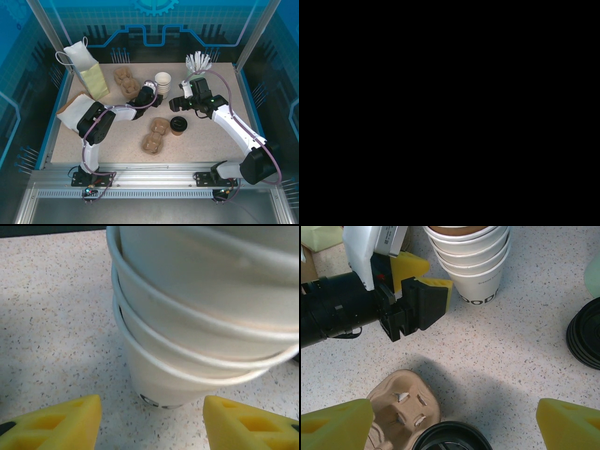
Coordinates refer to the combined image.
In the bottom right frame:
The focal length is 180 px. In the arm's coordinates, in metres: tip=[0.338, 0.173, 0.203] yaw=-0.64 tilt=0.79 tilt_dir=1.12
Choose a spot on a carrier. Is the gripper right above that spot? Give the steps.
Carrier: pixel (401, 410)
Spot straight below the gripper: (478, 401)
Offset right in the image ≈ -0.122 m
Offset up in the image ≈ -0.014 m
Image right, in the arm's axes = (cos(yaw), sin(yaw)) = (cos(-0.64), sin(-0.64)) = (0.802, -0.597)
Image up, in the arm's axes = (-sin(yaw), cos(yaw)) = (0.597, 0.802)
Move = offset right × image right + offset up × image up = -0.122 × (0.802, -0.597) + (-0.014) × (0.597, 0.802) = (-0.106, 0.062) m
New position = tip + move = (0.338, 0.173) + (-0.106, 0.062) = (0.232, 0.235) m
Distance to move = √((-0.106)² + 0.062²) = 0.123 m
Lined up (within 0.02 m)? 0.123 ≥ 0.02, so no
